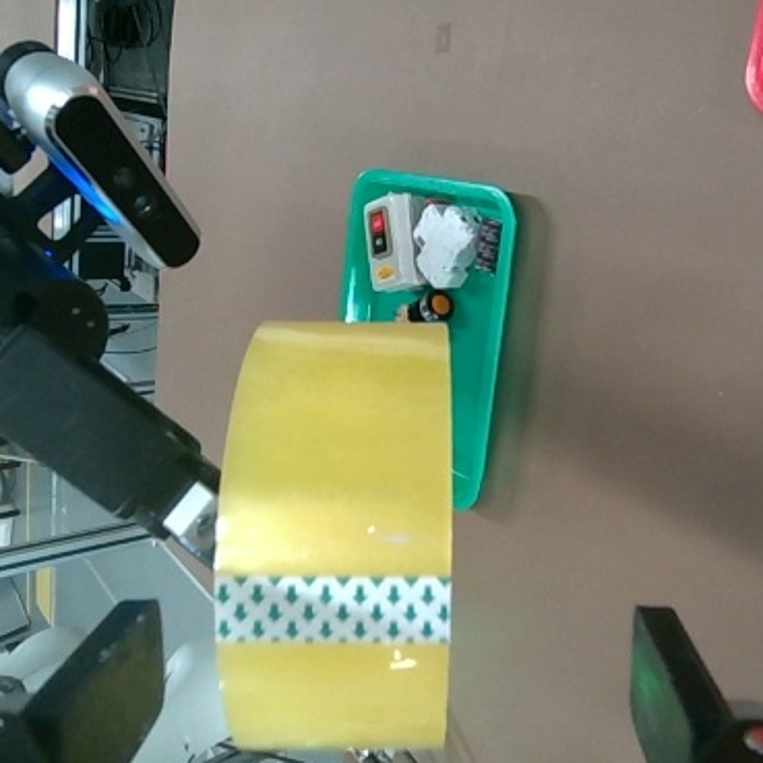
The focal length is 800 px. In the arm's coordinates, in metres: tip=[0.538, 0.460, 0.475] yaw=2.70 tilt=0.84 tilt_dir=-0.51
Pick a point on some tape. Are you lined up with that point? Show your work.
Tape: pixel (336, 499)
Spot straight below the gripper: (435, 612)
Offset right in the picture ≈ -0.019 m
Offset up in the picture ≈ 0.023 m
Picture right, in the arm's axes = (cos(yaw), sin(yaw)) = (cos(2.70), sin(2.70)) = (-0.904, 0.427)
Picture up, in the arm's axes = (-sin(yaw), cos(yaw)) = (-0.427, -0.904)
Move = offset right × picture right + offset up × picture up = -0.019 × (-0.904, 0.427) + 0.023 × (-0.427, -0.904) = (0.007, -0.029) m
New position = tip + move = (0.538, 0.460) + (0.007, -0.029) = (0.545, 0.431) m
Length of the move = √(0.007² + (-0.029)²) = 0.030 m
Lined up (within 0.02 m)? 0.030 ≥ 0.02, so no
